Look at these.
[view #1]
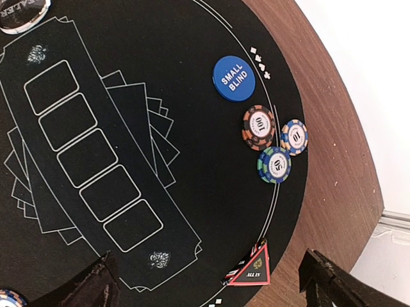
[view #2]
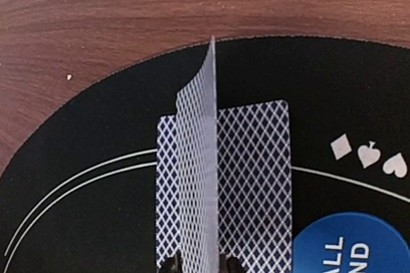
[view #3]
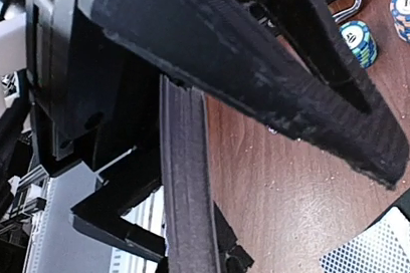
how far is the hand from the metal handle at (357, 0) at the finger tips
Distance is 32.1cm.
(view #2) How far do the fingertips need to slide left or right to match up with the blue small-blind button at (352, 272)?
Estimate: 5.2cm right.
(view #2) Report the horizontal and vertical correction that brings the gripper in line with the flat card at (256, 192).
I'd say 2.1cm right and 0.1cm up.
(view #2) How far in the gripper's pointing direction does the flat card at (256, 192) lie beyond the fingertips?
Looks like 3.6cm.
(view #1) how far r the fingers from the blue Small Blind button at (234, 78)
The blue Small Blind button at (234, 78) is 17.6cm away.
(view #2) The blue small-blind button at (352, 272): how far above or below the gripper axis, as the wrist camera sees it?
Nudge it 1.0cm down.
